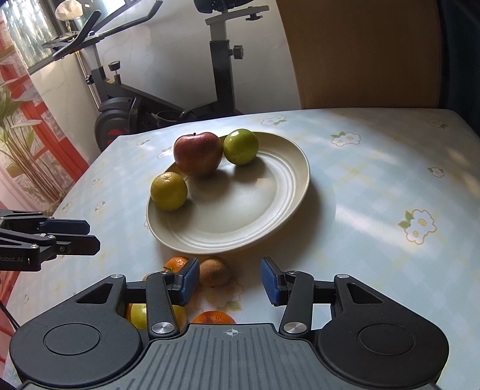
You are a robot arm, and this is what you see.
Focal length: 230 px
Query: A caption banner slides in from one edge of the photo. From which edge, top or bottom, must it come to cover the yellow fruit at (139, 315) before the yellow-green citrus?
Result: Bottom.
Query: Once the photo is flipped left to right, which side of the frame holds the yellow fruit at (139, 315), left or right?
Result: Right.
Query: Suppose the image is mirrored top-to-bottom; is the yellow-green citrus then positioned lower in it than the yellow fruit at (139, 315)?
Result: Yes.
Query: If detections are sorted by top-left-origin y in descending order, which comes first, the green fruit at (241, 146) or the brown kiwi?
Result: The brown kiwi.
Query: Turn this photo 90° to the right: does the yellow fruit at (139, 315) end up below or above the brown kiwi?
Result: Above.
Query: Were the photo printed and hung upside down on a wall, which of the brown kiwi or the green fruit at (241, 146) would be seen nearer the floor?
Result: The green fruit.
